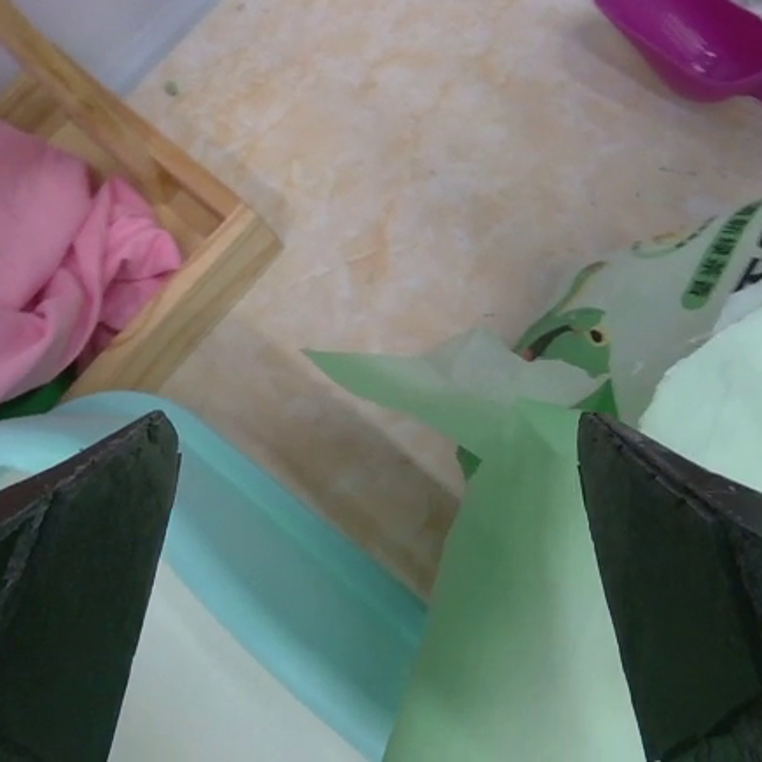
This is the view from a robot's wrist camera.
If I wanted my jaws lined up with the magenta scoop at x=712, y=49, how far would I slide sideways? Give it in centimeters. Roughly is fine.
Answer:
right: 21cm
